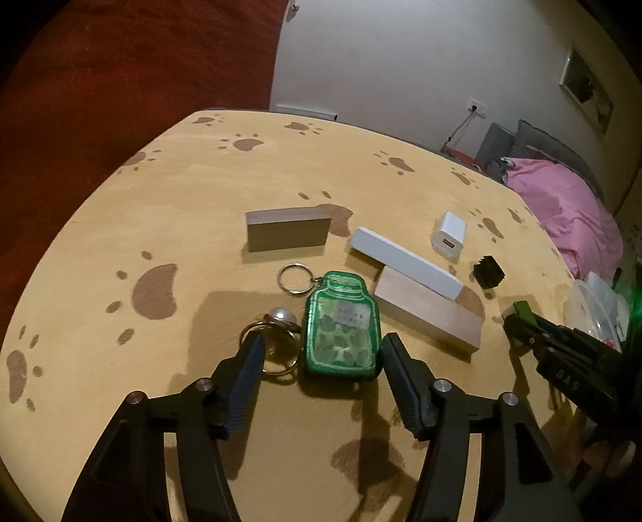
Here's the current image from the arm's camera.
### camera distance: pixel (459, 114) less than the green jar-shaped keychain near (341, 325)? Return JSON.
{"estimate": false}

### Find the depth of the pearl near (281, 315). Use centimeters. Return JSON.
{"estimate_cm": 12.8}

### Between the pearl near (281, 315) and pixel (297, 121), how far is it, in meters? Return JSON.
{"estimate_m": 0.376}

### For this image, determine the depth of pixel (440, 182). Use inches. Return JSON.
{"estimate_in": 13.0}

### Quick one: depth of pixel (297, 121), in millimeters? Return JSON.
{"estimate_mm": 372}

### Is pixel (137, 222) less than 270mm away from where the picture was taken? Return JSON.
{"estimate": true}

